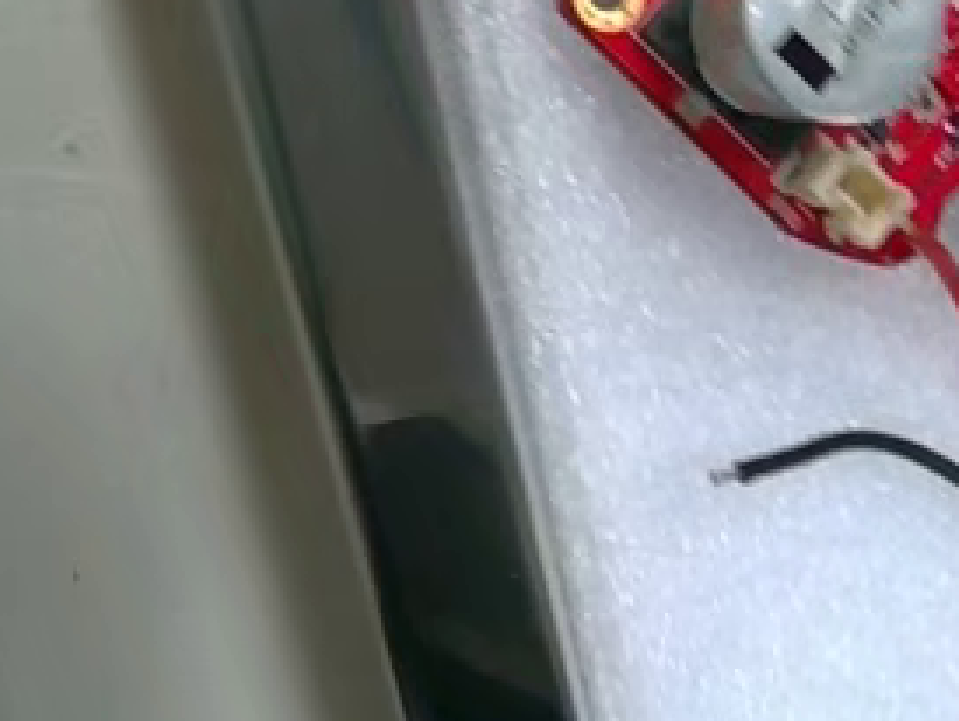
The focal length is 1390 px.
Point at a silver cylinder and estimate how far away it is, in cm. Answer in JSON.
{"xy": [817, 15], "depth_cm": 11.8}
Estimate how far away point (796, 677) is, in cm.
14.7
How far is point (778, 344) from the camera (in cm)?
13.9
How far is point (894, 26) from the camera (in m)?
0.120
